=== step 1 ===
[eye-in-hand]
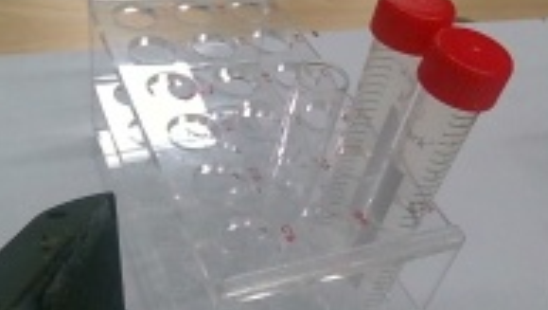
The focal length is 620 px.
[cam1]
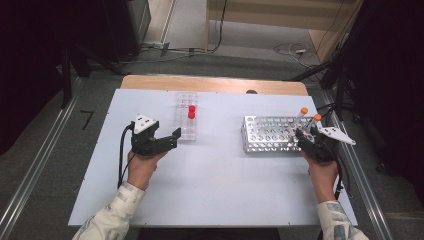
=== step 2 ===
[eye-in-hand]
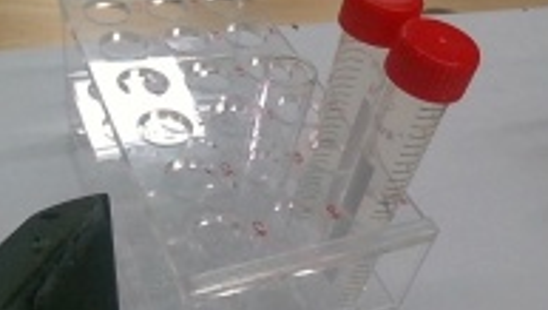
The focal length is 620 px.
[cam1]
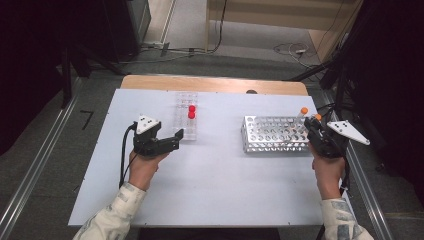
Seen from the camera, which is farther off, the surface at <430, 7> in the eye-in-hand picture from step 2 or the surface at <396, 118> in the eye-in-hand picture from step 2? That's the surface at <430, 7> in the eye-in-hand picture from step 2.
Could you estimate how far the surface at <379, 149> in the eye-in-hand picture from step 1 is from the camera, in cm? Approximately 18.1 cm.
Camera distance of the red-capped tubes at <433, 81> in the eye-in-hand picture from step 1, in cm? 14.8 cm.
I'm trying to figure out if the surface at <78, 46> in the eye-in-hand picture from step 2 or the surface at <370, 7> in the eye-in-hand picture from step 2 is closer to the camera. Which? The closer one is the surface at <370, 7> in the eye-in-hand picture from step 2.
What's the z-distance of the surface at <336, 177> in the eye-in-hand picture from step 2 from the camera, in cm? It's 18.7 cm away.
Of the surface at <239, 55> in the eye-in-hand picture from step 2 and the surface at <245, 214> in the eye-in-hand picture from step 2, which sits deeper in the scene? The surface at <239, 55> in the eye-in-hand picture from step 2 is the more distant one.
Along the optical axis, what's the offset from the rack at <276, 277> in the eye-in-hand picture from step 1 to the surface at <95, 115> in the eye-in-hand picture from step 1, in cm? About 13.4 cm further away.
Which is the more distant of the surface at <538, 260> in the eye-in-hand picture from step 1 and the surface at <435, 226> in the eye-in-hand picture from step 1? The surface at <538, 260> in the eye-in-hand picture from step 1 is the farther one.
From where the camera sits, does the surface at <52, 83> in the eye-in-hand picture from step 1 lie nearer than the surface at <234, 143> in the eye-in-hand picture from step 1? No.
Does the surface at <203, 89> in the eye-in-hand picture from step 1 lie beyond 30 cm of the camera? No.
